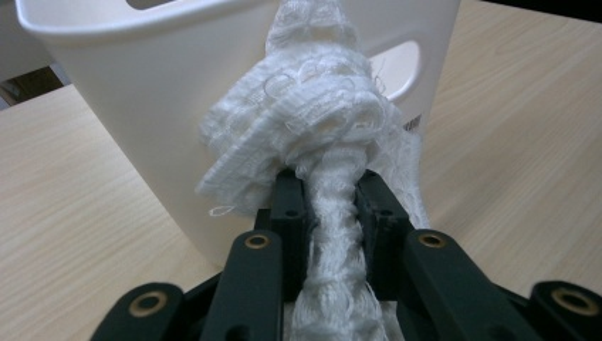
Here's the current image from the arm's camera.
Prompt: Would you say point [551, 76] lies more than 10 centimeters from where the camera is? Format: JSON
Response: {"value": true}

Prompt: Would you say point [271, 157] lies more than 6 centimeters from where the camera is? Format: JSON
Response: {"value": true}

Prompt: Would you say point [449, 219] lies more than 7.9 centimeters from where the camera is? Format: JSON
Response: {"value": true}

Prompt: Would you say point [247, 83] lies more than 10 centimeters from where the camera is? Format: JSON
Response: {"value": false}

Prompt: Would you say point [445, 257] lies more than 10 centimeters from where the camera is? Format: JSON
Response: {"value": false}

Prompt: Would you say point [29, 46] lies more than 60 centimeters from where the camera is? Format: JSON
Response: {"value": true}

